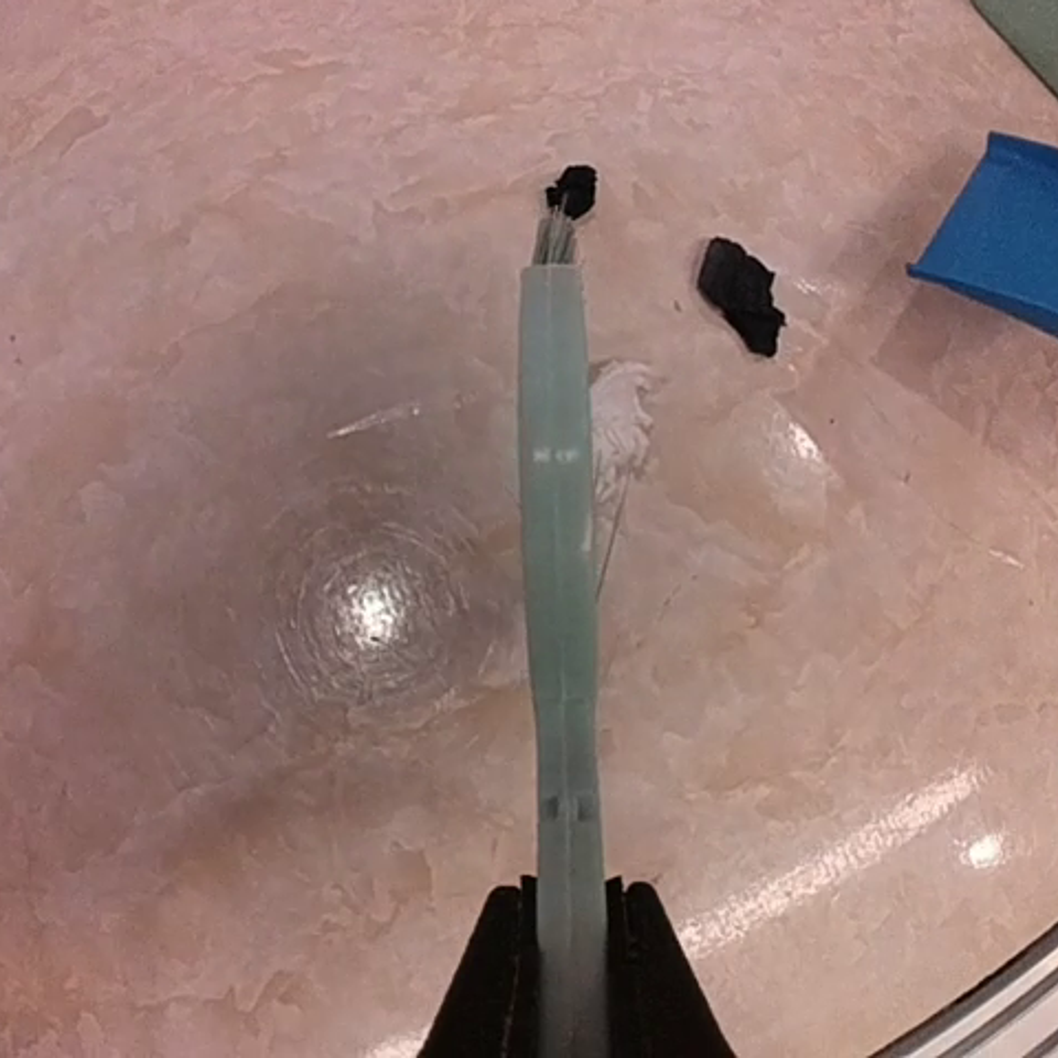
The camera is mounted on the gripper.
Suppose the image is cut in two down the middle and only the left piece is saved. Is the small black scrap at (737, 285) in the saved piece?
Answer: no
Between saying the small black scrap at (737, 285) is on the photo's right and saying it is on the photo's left, which is accurate, the second or the first?
Answer: the first
